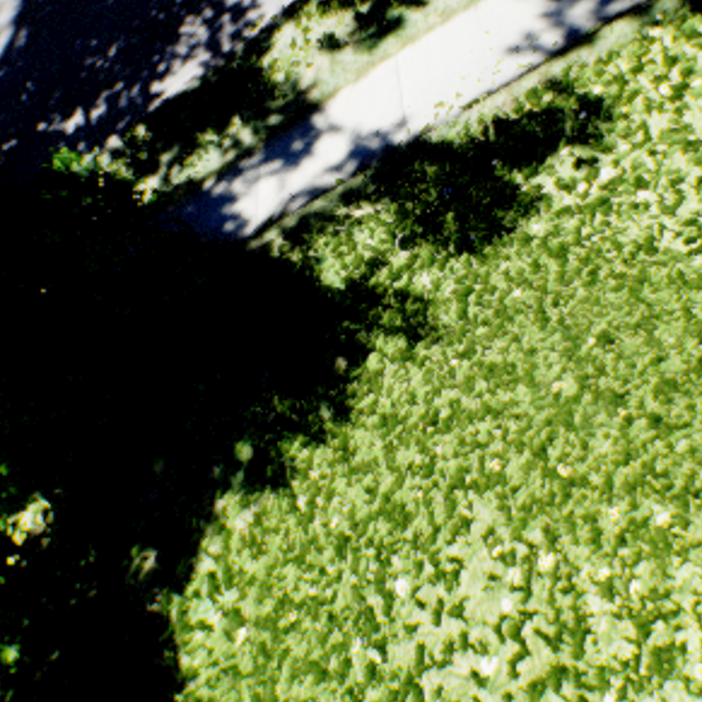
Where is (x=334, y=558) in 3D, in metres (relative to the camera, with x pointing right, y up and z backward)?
(-0.08, -1.18, -4.81)

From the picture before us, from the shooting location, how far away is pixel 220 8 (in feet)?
33.2

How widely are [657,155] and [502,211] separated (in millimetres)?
1110

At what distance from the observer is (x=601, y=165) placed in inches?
191

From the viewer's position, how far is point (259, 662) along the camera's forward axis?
4772mm

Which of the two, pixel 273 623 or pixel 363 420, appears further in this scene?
pixel 363 420

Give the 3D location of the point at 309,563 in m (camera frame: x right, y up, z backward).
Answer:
(-0.23, -1.23, -4.90)

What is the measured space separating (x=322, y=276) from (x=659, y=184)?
2827 mm

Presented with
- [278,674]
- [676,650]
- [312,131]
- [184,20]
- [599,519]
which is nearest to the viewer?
[676,650]

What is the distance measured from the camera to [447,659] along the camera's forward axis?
4.01 meters

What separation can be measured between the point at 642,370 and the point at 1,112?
14362mm

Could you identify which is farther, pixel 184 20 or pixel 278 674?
pixel 184 20

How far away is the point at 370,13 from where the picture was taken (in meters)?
7.28

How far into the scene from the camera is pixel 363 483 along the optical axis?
4886 mm

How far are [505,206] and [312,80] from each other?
10.9 ft

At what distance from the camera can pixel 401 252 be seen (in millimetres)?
5796

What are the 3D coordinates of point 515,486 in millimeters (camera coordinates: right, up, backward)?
(880, -683, -4191)

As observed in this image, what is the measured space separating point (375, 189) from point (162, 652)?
11.9 feet

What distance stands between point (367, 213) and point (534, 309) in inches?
79.4

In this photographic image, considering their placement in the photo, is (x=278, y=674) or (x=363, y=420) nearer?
(x=278, y=674)

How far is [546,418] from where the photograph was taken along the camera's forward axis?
13.9 ft

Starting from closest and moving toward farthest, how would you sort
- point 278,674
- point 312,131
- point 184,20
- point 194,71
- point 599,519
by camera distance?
point 599,519
point 278,674
point 312,131
point 194,71
point 184,20

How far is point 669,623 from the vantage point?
340cm
